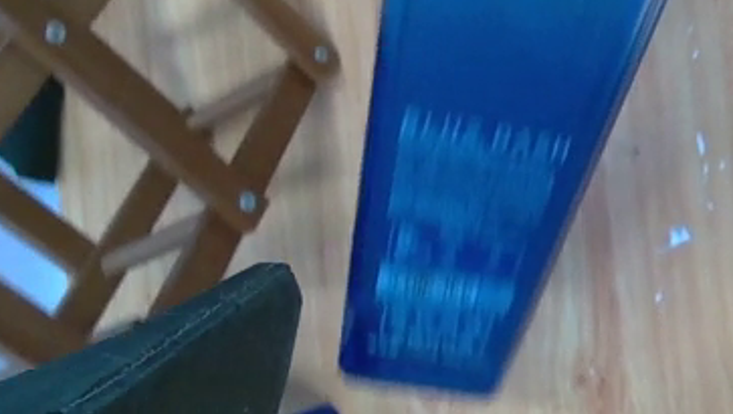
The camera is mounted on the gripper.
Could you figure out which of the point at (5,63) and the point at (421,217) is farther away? the point at (5,63)
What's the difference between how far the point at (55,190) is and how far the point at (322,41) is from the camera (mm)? roughly 204mm
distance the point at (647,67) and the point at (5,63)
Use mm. roughly 257mm
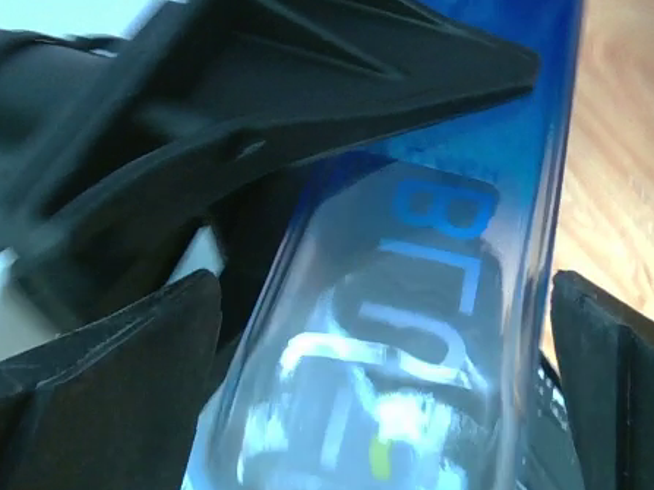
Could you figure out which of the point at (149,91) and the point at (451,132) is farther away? the point at (451,132)
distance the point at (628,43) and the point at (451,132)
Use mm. roughly 254mm
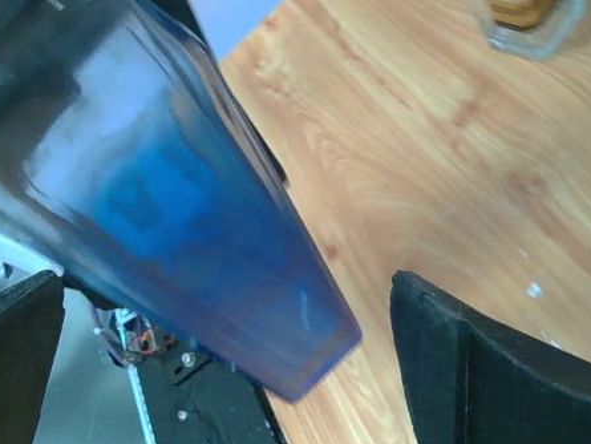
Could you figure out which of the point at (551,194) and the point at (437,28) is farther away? the point at (437,28)
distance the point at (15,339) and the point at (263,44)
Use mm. roughly 639mm
